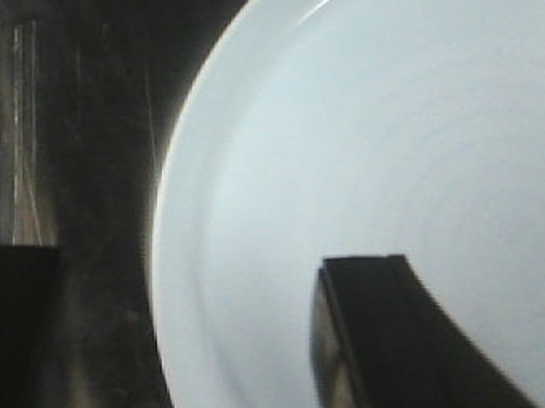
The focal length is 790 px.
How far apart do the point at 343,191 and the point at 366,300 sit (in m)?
0.10

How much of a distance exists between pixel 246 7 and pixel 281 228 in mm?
55

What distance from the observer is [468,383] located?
0.09 meters

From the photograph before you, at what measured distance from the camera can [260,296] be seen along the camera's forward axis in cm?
19.6

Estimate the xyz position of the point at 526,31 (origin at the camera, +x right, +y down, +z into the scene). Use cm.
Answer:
(6.4, -4.5, 21.1)

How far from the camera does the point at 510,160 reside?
0.21m

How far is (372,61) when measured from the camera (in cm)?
20.4

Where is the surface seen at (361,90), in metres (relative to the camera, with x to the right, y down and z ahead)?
(0.022, -0.029, 0.204)

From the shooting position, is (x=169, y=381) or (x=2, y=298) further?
(x=169, y=381)

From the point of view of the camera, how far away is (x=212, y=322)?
0.635 feet

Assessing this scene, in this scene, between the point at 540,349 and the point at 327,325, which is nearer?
the point at 327,325

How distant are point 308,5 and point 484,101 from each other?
0.167 ft

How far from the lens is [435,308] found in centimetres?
10.2

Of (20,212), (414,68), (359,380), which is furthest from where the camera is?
(414,68)

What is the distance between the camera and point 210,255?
19.3 centimetres

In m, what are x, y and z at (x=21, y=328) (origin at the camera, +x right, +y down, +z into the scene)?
(-0.030, 0.015, 0.095)

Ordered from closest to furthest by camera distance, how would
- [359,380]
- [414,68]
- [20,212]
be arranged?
[359,380], [20,212], [414,68]

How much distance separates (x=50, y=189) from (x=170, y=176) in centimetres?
2.9

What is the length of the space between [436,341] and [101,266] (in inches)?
4.33

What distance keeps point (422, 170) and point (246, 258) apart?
5.0cm

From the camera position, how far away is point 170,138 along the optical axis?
190 mm

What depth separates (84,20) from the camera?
0.19m
